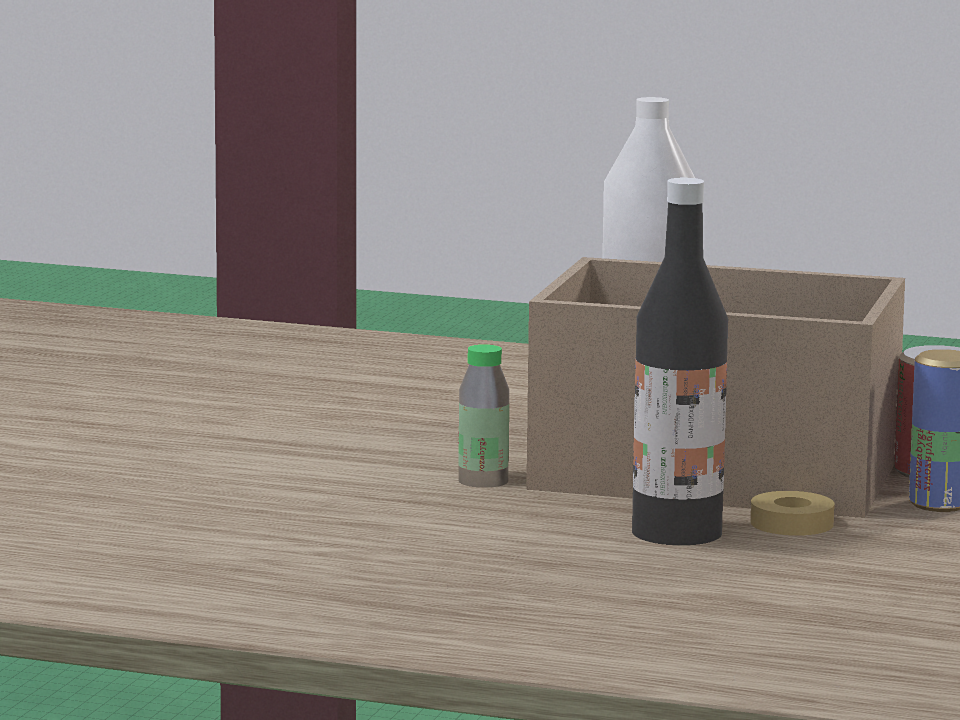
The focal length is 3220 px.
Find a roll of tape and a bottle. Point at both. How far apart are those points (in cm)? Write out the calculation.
Roll of tape: pixel (792, 513), depth ≈ 270.6 cm
Bottle: pixel (484, 420), depth ≈ 283.0 cm
Difference across the image ≈ 27.0 cm
Depth difference = 283.0 − 270.6 = 12.4 cm
Total distance = √(difference across the image² + depth difference²) = √(27.0² + 12.4²) = 29.7 cm
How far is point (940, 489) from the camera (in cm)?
277.5
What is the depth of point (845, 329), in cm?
273.0
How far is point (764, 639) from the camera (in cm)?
244.2
